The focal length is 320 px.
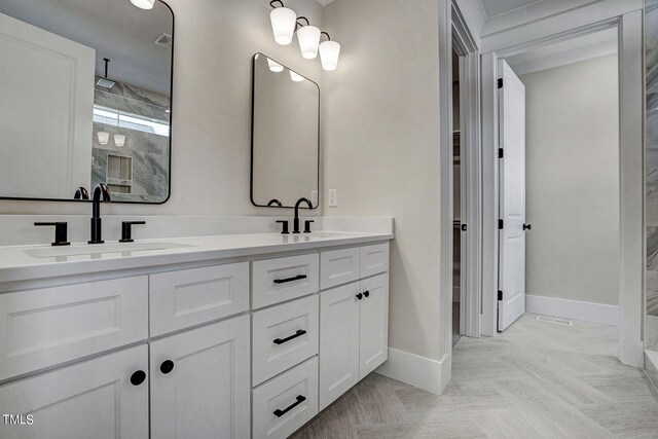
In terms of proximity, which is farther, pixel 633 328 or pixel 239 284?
pixel 633 328

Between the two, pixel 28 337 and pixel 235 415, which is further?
pixel 235 415

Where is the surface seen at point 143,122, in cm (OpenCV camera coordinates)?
(-78, -40, 134)

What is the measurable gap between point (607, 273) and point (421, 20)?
2.74 m

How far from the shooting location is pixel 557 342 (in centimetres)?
239

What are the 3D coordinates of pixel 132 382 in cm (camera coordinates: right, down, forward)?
(-49, 41, 80)

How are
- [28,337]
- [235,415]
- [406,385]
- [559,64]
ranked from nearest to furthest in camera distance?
[28,337]
[235,415]
[406,385]
[559,64]

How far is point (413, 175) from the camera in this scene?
180 cm

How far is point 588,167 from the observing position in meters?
2.93

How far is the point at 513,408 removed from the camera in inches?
61.6

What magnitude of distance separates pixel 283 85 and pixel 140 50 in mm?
804

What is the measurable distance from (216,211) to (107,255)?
2.58 feet

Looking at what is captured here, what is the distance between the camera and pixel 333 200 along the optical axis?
7.09 ft

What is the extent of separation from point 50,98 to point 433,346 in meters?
2.01

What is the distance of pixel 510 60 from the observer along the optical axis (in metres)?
3.07

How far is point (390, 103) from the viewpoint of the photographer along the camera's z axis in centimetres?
190

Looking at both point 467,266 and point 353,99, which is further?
point 467,266

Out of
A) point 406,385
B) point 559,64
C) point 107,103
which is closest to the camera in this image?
point 107,103

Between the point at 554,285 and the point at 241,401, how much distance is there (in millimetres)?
3184

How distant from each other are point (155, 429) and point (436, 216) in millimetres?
1471

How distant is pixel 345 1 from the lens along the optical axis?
213 centimetres

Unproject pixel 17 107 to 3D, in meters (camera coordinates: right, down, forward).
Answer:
(-1.03, -0.37, 1.06)

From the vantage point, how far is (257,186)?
5.89ft
